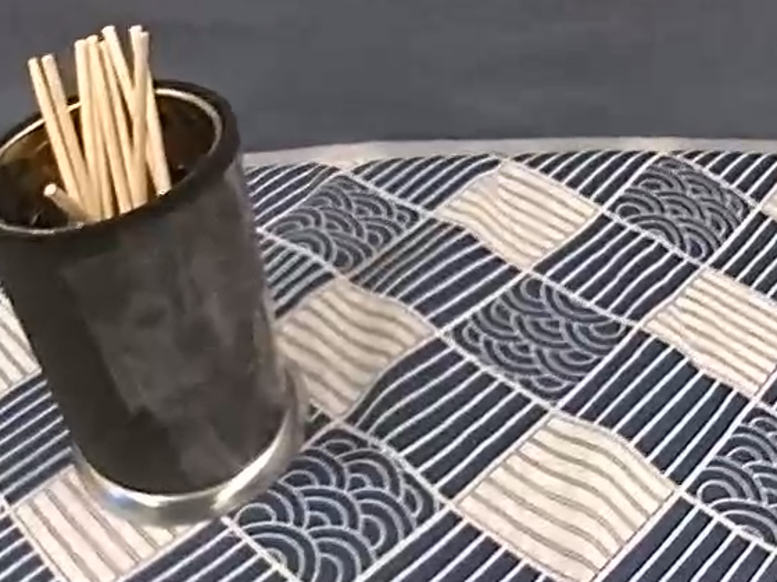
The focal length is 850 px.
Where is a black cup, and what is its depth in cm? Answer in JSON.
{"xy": [146, 316], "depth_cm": 29.8}
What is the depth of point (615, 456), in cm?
37.5
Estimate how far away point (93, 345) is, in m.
0.303
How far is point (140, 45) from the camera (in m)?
0.323
